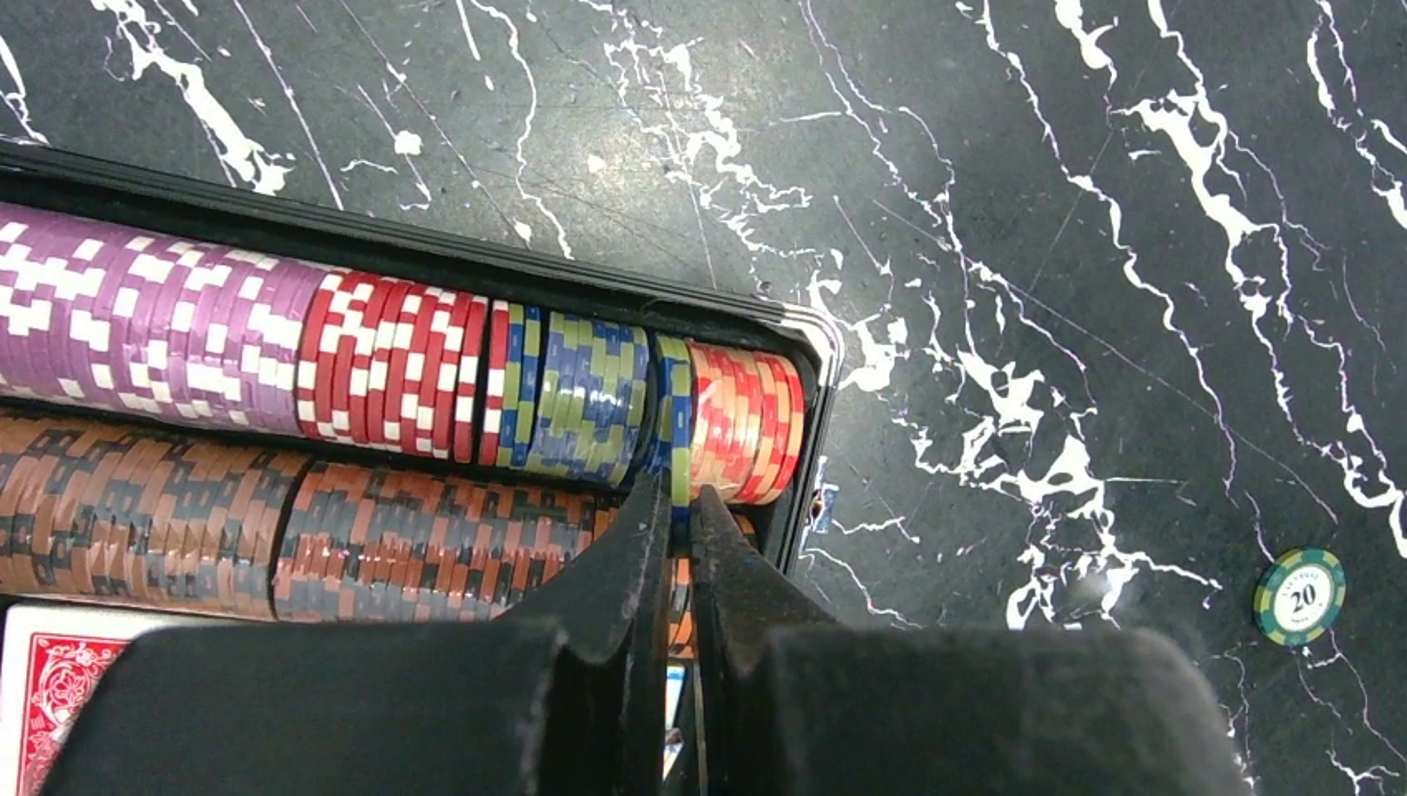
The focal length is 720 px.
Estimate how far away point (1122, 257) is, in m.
0.234
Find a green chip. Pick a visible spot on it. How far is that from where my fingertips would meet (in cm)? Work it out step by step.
Where the fingertips would meet: pixel (678, 490), depth ≈ 14.9 cm
Green chip: pixel (1301, 589), depth ≈ 27.3 cm
Ahead = object depth - fingertip depth = 27.3 - 14.9 = 12.4 cm
Right of the fingertips ≈ 23.8 cm
Down from the fingertips ≈ 5.3 cm
Distance = sqrt(ahead^2 + right^2 + down^2) = sqrt(12.4^2 + 23.8^2 + 5.3^2) = 27.4 cm
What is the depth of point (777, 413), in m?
0.171
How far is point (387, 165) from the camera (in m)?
0.185
